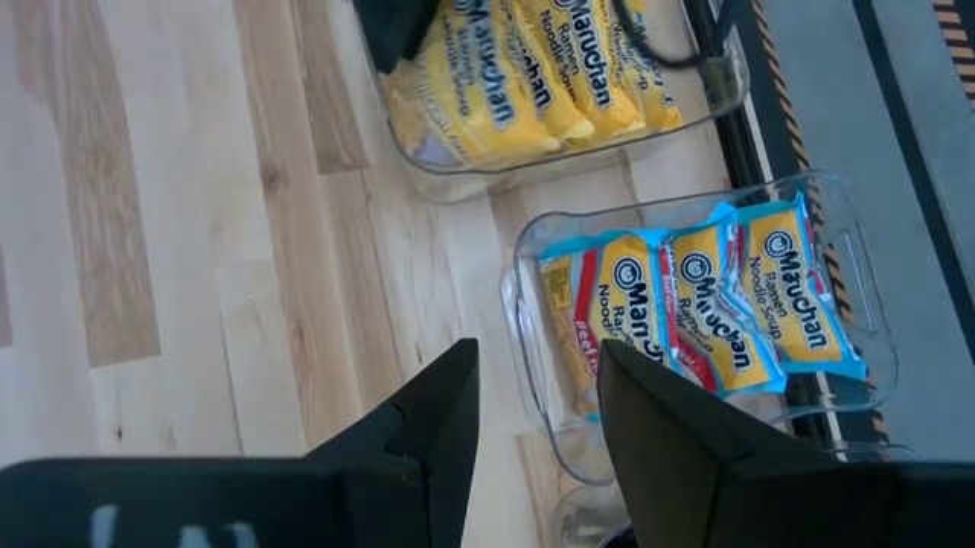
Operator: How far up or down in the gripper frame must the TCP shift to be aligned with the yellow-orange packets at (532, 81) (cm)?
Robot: 6.4 centimetres up
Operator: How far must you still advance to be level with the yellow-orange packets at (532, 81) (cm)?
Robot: 27.9 centimetres
